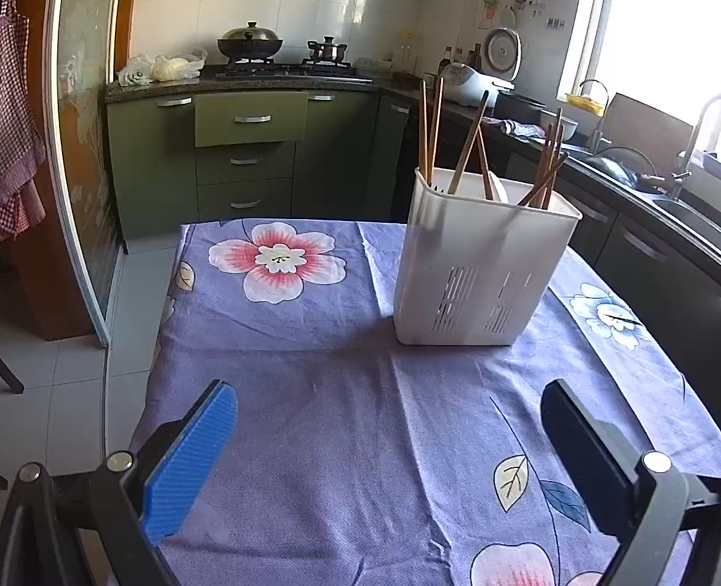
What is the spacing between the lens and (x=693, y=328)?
0.557 m

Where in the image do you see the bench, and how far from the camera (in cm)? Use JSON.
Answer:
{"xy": [331, 429], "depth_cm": 26.8}

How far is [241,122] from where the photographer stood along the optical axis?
132.5 cm

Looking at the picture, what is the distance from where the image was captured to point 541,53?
1.291 m

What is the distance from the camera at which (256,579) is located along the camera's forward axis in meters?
0.168

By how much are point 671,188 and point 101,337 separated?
1.990 meters

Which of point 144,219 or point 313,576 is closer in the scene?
point 313,576

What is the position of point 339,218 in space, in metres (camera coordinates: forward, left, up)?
(1.963, 0.117, 0.400)

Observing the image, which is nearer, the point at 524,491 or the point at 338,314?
the point at 524,491

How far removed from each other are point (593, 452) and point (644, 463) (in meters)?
0.014

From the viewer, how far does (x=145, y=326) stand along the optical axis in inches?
49.24

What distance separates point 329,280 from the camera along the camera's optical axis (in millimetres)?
419

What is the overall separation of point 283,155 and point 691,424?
5.608 ft

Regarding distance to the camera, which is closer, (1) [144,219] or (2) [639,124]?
(2) [639,124]

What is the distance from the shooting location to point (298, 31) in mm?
1690

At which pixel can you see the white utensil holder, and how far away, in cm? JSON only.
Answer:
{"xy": [482, 261], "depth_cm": 29.0}

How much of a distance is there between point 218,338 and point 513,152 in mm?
985

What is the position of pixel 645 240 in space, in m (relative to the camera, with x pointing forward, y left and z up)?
(0.649, -0.641, 0.116)

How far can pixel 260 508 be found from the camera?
20.9 centimetres
